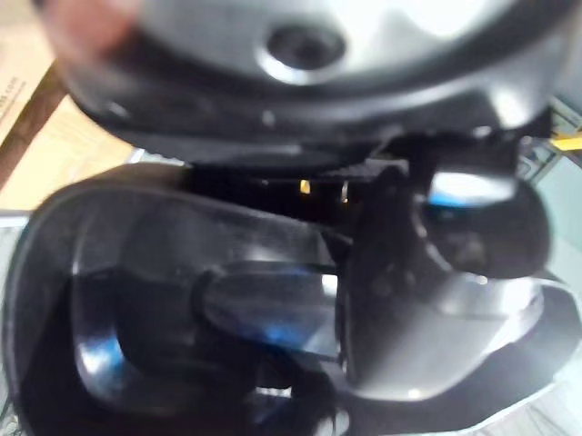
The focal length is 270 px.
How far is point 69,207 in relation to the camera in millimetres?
89

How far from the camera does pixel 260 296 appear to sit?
0.104m

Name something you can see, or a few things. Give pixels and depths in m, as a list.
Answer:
- housing (136, 300): 0.109 m

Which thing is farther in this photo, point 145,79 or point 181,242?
point 181,242

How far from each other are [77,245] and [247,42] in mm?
102

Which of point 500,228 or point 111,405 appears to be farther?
point 111,405

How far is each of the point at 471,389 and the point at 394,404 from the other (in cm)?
4.3

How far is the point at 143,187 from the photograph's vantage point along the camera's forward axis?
8.4 centimetres

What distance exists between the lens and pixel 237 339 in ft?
0.371

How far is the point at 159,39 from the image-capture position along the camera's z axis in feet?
0.118

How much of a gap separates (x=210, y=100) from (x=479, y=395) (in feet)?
0.603

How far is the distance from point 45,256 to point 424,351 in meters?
0.117

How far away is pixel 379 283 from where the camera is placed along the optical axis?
60mm

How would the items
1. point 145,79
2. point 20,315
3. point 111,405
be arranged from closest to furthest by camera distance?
point 145,79 → point 20,315 → point 111,405

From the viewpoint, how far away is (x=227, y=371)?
0.392 feet

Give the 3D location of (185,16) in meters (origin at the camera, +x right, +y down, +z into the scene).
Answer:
(-0.018, -0.033, 0.042)

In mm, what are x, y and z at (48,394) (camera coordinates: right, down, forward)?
(-90, 57, 94)

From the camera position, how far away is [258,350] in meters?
0.117
